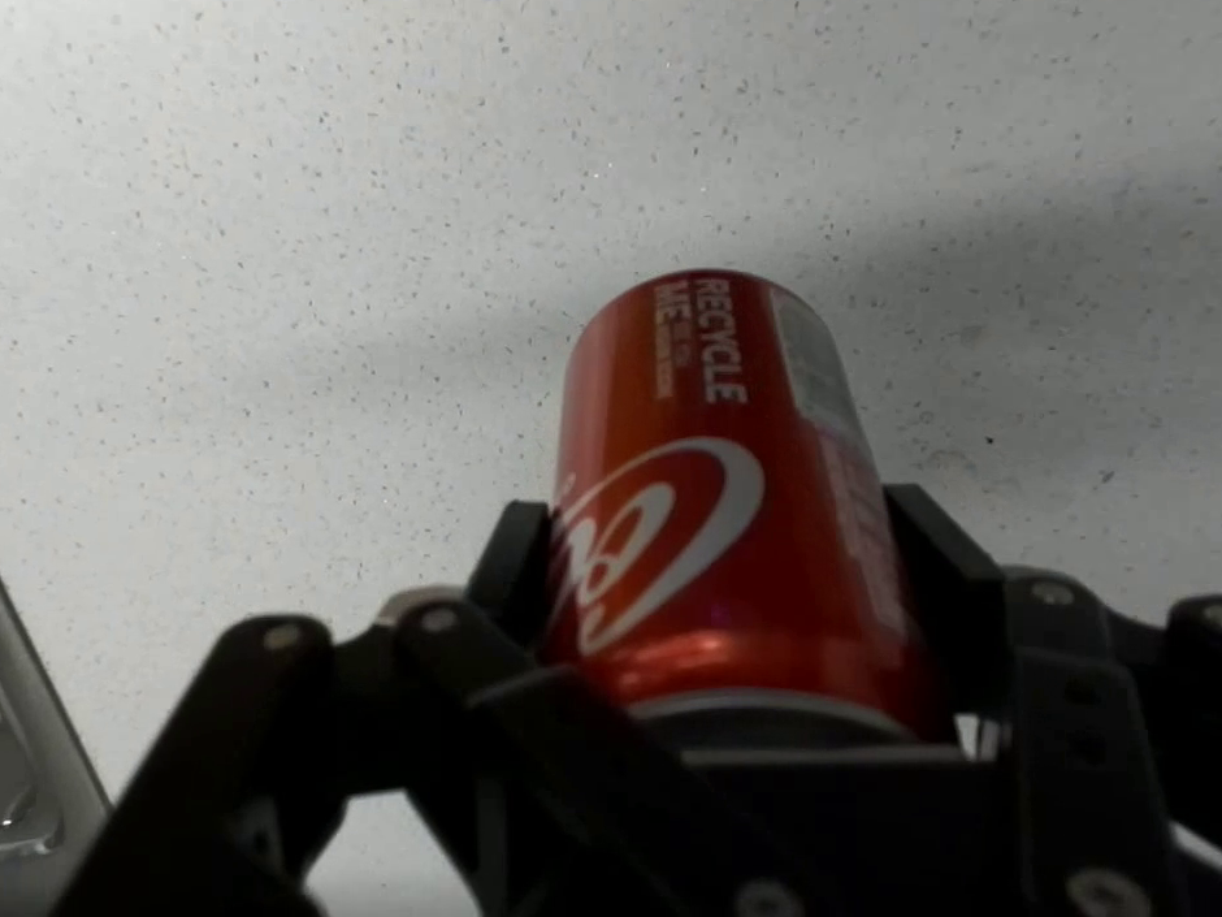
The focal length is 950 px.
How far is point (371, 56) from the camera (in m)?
0.404
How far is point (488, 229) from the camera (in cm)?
42.9
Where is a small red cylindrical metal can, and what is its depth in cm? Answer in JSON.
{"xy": [735, 626], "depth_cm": 11.9}
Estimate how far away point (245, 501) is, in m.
0.510
